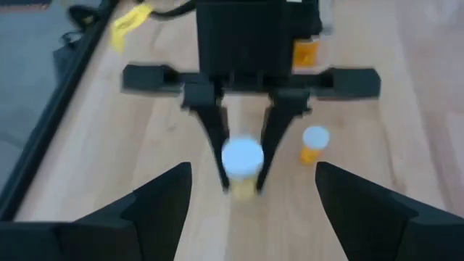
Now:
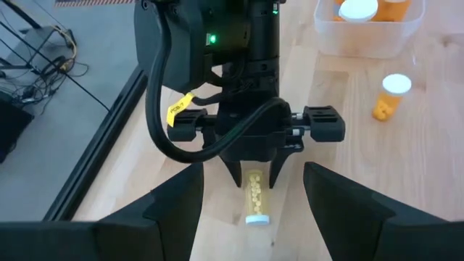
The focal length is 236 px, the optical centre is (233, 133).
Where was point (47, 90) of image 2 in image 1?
out of view
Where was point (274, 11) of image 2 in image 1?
moved
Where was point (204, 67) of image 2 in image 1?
moved
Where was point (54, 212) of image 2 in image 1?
out of view
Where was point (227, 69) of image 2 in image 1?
moved
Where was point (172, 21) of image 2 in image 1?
moved
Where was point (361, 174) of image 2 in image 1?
[295, 227]
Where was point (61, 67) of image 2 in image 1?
out of view
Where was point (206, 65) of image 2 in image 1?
moved
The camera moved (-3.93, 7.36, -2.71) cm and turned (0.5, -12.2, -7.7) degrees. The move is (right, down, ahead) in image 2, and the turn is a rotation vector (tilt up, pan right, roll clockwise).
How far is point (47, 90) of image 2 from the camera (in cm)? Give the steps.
Same point in image 1: out of view, so can't triangulate
Depth ≈ 220.7 cm
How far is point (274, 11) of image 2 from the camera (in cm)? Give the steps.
Same point in image 1: it moved, so can't triangulate
Depth ≈ 19.2 cm
